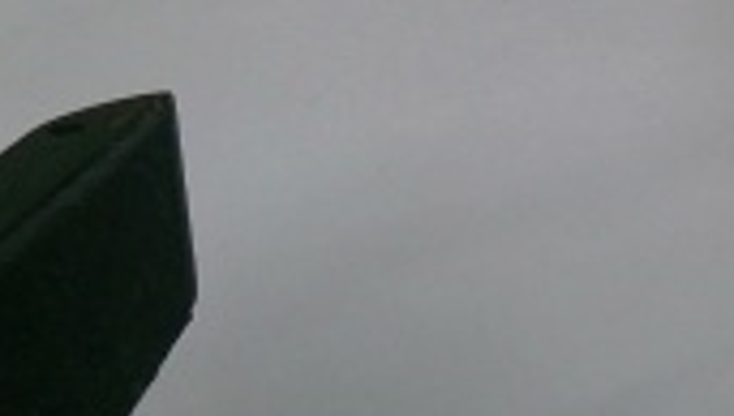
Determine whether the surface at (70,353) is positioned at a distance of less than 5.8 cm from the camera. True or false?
false
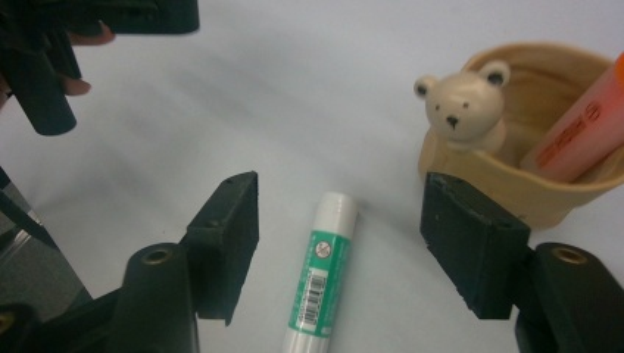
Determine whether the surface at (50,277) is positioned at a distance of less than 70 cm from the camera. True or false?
false
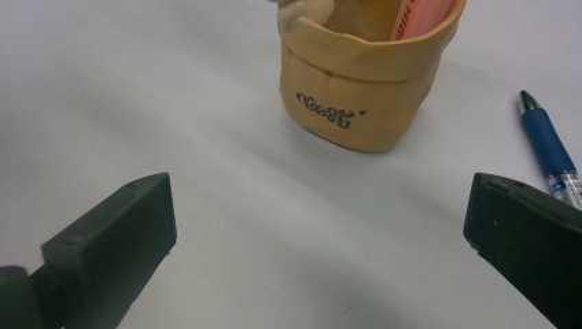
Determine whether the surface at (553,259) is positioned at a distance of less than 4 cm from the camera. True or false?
false
